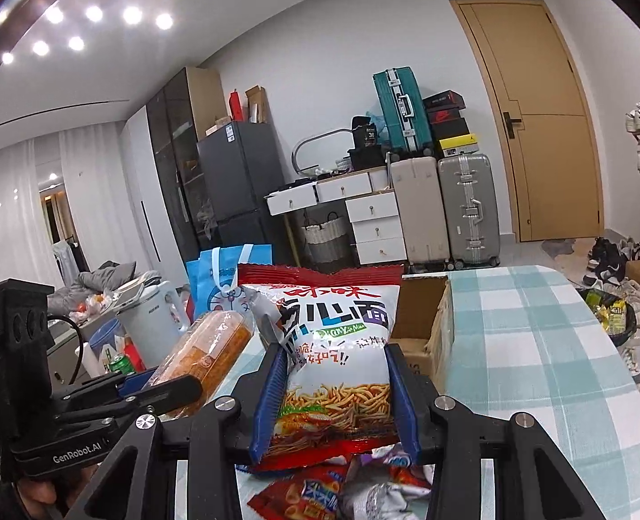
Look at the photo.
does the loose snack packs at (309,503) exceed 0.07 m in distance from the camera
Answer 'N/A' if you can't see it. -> Yes
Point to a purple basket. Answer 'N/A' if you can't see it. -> N/A
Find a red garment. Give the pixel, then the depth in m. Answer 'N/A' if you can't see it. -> N/A
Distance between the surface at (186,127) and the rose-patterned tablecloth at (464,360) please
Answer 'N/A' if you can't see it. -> N/A
